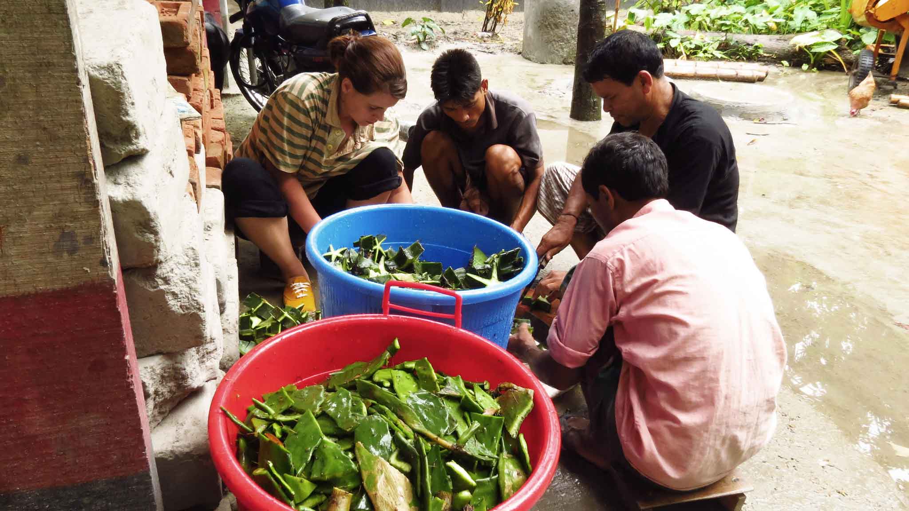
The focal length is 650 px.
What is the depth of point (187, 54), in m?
2.537
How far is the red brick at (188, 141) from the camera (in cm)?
223.2
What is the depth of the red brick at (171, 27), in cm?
239.8
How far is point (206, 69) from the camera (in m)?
3.666
